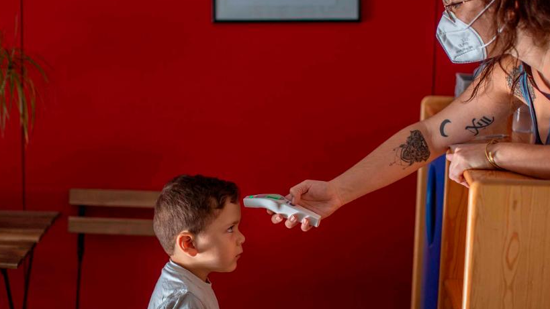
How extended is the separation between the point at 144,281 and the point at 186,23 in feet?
3.46

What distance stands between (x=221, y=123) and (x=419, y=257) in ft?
3.04

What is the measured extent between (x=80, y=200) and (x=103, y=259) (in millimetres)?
281

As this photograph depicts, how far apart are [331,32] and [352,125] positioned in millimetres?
365

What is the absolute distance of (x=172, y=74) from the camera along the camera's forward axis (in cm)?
308

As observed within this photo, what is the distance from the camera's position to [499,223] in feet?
5.12

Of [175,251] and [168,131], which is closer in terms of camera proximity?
[175,251]

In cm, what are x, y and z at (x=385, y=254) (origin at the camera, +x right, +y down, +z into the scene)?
(44, 40, 314)

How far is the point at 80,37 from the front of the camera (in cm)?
308

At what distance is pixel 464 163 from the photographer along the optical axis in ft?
6.00

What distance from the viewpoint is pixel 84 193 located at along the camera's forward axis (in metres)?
3.13

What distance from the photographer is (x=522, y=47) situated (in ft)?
5.81

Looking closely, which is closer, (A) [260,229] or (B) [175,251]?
(B) [175,251]

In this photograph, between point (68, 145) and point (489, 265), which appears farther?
point (68, 145)

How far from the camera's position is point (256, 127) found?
3.09 m

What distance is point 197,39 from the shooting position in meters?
3.04

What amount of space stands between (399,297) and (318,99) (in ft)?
2.84

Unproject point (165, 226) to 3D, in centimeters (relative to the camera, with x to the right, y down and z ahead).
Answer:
(-28, 18, 202)

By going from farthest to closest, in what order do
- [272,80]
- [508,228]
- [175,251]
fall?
[272,80] > [175,251] > [508,228]

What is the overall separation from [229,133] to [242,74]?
238 millimetres

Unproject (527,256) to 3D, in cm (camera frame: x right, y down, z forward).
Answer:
(50, 20, 157)

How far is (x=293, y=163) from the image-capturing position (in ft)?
10.2

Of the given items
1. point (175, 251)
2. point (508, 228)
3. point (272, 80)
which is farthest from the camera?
point (272, 80)
